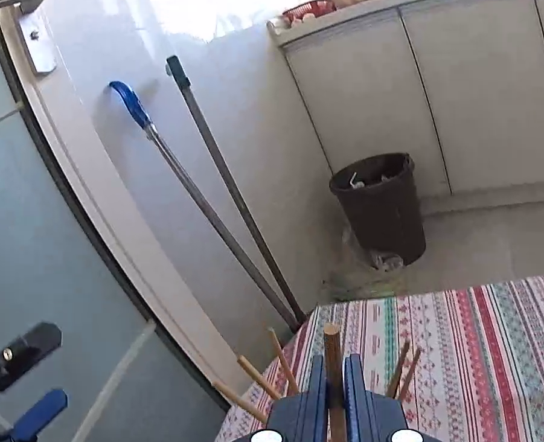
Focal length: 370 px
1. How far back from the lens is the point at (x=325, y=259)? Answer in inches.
46.0 inches from the camera.
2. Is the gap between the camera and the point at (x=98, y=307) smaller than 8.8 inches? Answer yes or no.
no
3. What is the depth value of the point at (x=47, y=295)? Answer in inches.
Its depth is about 15.6 inches.
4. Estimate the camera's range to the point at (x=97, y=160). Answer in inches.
The point at (x=97, y=160) sits about 18.7 inches away.
